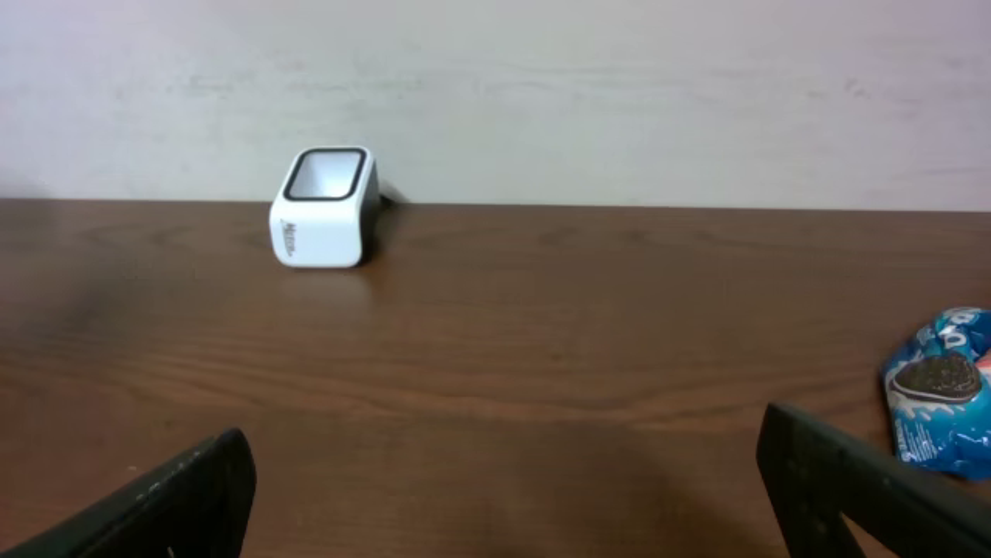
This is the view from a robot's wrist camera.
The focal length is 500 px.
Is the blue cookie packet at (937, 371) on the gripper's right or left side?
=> Right
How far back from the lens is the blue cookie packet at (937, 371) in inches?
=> 11.7 inches
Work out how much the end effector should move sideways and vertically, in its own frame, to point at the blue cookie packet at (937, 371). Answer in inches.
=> 10.5 inches right; 4.1 inches down
